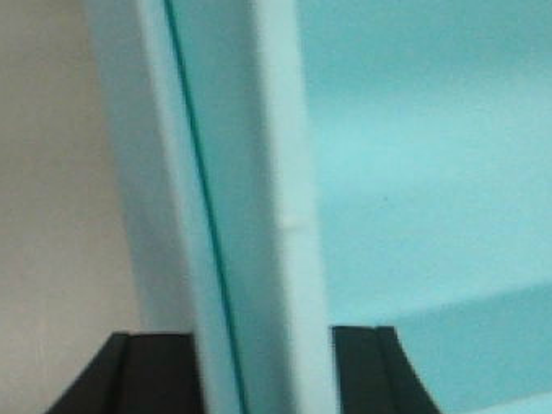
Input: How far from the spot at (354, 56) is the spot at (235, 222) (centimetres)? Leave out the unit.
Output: 15.3
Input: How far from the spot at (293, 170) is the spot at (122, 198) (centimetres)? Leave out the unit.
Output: 23.4
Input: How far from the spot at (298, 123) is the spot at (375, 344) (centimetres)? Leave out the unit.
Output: 3.4
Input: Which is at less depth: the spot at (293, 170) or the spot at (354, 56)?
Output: spot at (293, 170)
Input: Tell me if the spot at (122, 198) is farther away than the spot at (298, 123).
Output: Yes
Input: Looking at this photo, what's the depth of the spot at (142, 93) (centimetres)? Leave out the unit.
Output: 11.3
